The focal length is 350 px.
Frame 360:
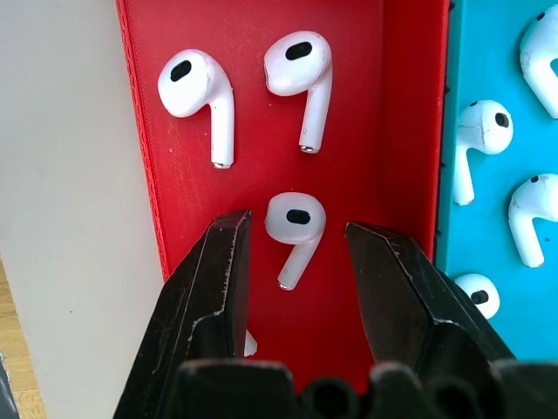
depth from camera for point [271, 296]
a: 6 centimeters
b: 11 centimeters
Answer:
b
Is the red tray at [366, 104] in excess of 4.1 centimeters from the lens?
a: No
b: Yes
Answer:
b
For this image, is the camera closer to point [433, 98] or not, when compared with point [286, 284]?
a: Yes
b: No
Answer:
a
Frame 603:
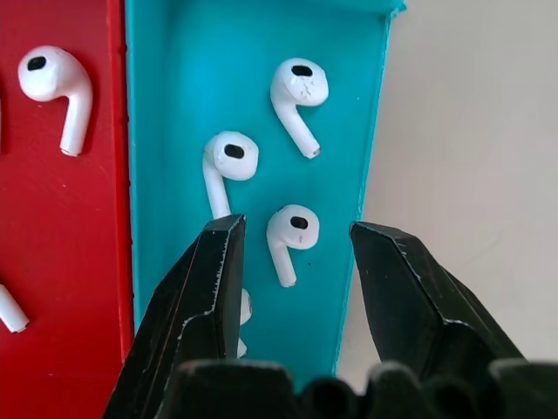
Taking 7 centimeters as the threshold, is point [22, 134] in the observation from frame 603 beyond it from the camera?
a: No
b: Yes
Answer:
b
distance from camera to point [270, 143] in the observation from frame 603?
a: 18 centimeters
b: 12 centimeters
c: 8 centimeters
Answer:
b
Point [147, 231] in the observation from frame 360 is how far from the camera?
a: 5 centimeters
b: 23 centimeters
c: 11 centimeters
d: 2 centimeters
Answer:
c
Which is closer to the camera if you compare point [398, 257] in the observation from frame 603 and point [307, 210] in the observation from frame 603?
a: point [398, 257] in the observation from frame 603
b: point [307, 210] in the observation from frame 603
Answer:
a
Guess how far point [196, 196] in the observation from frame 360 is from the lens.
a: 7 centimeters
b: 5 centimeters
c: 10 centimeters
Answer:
c
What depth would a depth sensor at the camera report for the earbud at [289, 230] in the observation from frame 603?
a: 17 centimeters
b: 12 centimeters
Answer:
b
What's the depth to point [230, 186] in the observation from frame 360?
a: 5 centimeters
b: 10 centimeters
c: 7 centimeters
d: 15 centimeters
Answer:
b
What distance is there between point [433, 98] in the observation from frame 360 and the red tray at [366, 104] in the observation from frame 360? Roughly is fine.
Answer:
3 centimeters
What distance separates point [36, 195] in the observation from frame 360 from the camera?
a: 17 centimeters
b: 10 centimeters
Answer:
b
